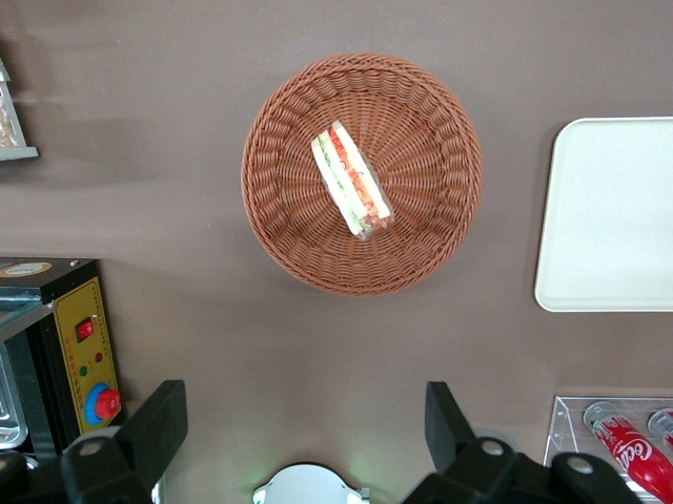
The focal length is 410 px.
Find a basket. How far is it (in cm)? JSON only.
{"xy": [422, 225], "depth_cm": 55.2}
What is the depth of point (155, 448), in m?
0.123
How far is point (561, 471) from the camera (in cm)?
9.4
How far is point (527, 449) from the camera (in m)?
0.669
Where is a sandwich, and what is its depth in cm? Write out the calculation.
Position in the image: (351, 180)
Edges: (328, 191), (370, 169)
Span in pixels = √((370 - 328)² + (191 - 169)²) = 47 px
Actual span ≈ 5.3 cm
Depth = focal length × actual span / span in pixels = 410 × 5.3 / 47 = 46.2 cm
